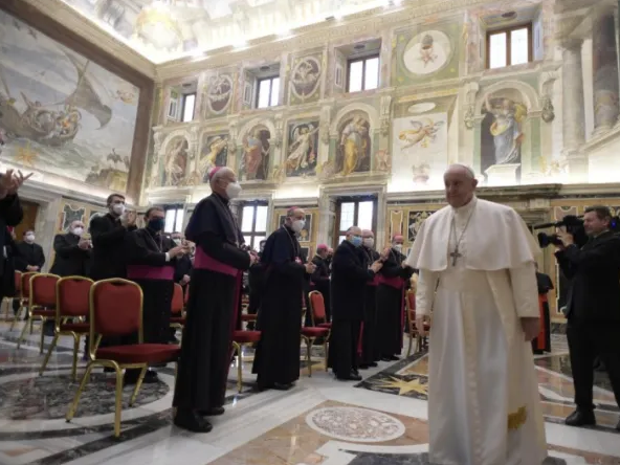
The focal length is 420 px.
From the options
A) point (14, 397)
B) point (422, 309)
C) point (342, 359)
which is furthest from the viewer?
point (342, 359)

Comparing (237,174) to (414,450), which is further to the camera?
(237,174)

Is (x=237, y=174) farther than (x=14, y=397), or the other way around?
(x=237, y=174)

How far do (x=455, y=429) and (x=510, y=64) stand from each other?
11913mm

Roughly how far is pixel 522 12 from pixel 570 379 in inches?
411

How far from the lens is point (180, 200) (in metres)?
15.3

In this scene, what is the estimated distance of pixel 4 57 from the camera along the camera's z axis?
1248cm

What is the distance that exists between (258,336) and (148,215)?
1.78 metres

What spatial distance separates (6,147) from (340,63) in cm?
1031

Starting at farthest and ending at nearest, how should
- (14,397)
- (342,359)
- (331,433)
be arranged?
(342,359) → (14,397) → (331,433)

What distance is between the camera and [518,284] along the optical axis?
2180mm

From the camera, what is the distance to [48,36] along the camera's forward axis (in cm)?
1350

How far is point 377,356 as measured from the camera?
573 centimetres

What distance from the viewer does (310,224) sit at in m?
12.7

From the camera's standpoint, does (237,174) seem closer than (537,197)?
No

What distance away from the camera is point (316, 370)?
17.1ft

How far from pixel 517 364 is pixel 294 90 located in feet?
43.1

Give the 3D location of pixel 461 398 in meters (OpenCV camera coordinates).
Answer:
(0.81, 0.89, 2.20)

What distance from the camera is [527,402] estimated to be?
84.6 inches

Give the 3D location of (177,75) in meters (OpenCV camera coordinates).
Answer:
(-5.13, -6.08, 16.40)

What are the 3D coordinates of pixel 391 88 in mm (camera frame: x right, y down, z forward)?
(2412, -4269, 12282)

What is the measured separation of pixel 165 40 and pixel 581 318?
17.2 meters

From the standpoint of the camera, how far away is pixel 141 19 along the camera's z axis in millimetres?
15815
